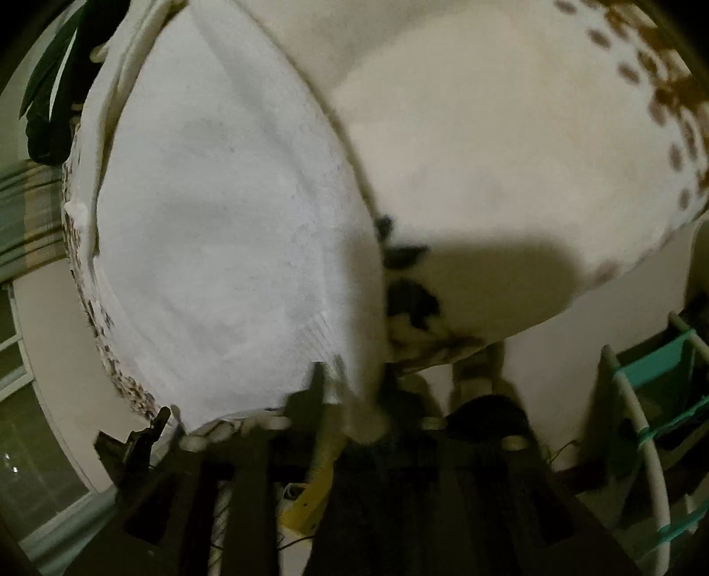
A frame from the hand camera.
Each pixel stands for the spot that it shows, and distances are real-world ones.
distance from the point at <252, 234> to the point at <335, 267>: 53 millimeters
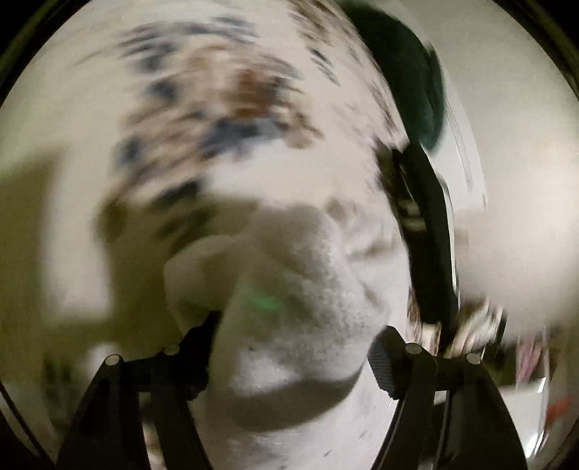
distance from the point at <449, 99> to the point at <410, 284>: 1449 millimeters
